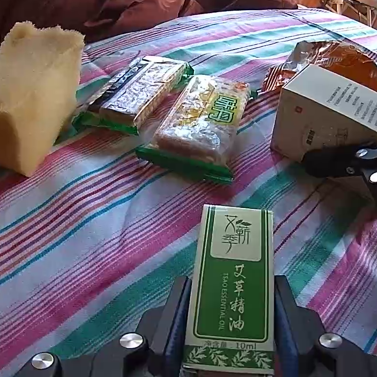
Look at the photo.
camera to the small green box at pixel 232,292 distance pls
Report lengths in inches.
About 4.1 in
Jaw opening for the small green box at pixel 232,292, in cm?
About 3.0 cm
